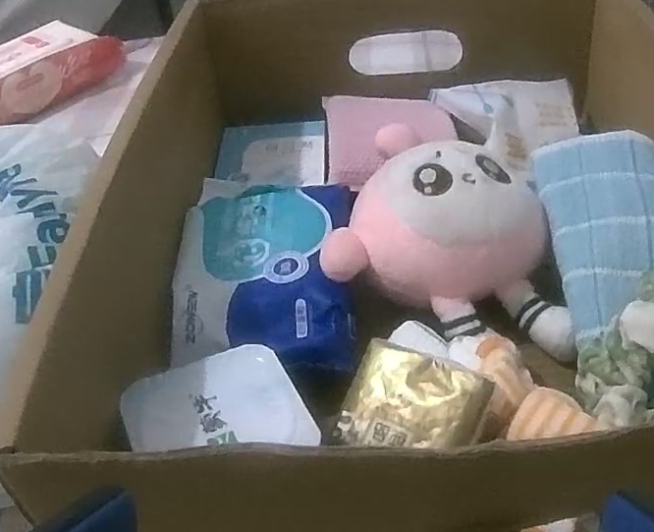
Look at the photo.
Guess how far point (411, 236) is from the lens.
~30.9 cm
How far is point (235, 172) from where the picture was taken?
~44.1 cm
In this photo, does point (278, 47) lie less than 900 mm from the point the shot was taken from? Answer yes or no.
yes
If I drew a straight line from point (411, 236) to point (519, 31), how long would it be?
~23.1 cm
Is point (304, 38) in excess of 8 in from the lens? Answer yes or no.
yes
